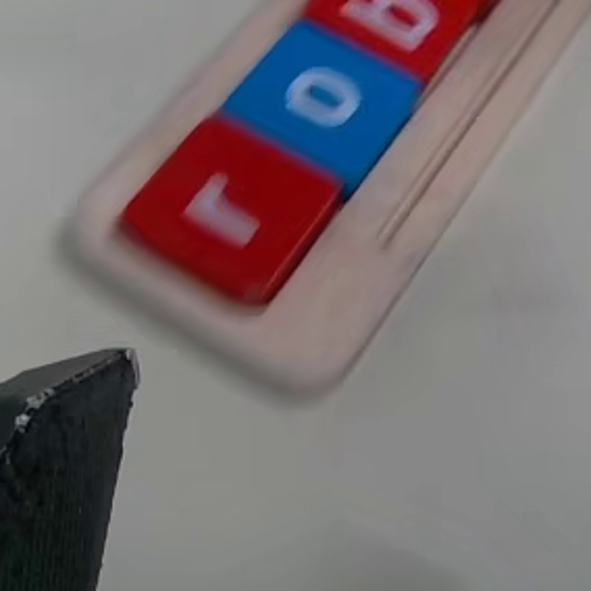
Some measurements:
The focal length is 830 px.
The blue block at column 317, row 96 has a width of 0.03m.
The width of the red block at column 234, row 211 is 0.03m.
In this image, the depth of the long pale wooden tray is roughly 0.15m.
